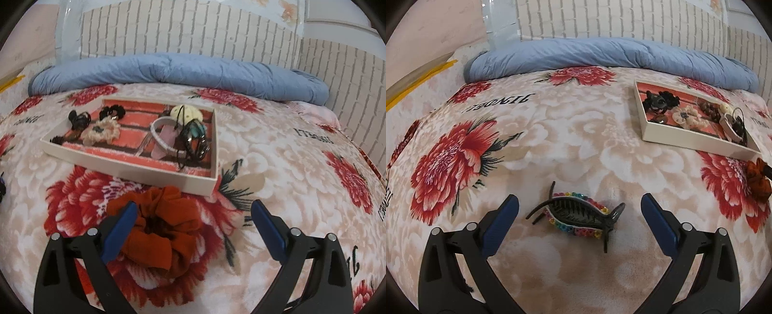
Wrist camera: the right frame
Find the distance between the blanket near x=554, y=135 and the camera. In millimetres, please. 235
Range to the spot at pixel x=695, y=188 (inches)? 5.8
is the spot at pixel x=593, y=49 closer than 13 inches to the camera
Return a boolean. false
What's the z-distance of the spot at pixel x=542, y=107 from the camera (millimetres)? 312
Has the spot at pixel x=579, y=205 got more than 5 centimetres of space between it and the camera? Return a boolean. true
